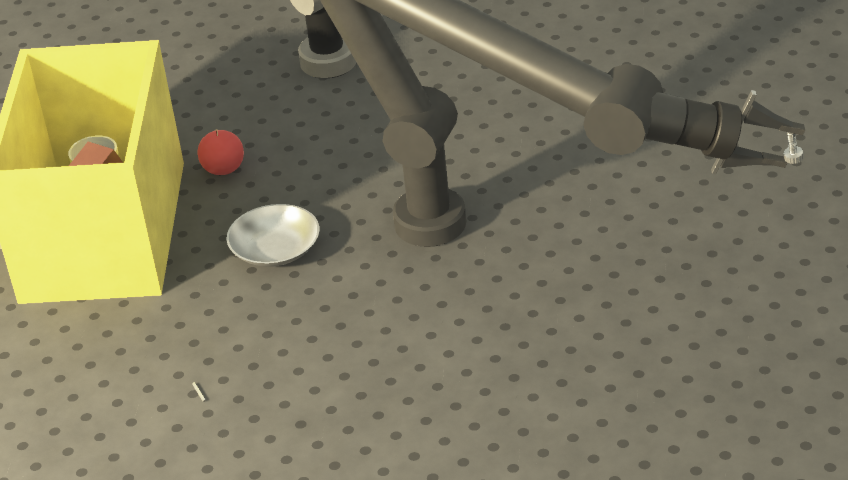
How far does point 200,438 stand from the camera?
93.71 inches

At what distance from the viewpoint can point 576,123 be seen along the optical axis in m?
2.830

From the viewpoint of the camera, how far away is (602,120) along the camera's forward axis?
228.5 centimetres

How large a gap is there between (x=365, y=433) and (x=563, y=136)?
2.154 ft

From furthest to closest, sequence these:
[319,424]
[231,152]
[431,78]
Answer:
[431,78] → [231,152] → [319,424]

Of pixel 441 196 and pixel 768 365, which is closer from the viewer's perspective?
pixel 768 365

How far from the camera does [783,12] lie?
3.013 metres

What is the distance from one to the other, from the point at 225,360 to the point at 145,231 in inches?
8.15

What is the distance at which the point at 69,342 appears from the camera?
8.339 ft

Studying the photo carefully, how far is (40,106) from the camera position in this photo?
9.028ft

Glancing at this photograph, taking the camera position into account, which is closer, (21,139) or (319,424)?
(319,424)

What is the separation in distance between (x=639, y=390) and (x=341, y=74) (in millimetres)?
844

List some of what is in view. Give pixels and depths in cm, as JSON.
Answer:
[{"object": "bowl", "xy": [273, 234], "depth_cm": 267.8}]

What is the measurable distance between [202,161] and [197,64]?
0.313 metres

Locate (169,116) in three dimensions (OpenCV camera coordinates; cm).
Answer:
(-36.8, -17.9, 274.1)

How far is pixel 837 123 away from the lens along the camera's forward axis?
2.776 m

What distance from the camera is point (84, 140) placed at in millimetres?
2756

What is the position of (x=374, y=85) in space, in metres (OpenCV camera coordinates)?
(-0.065, -0.204, 2.508)
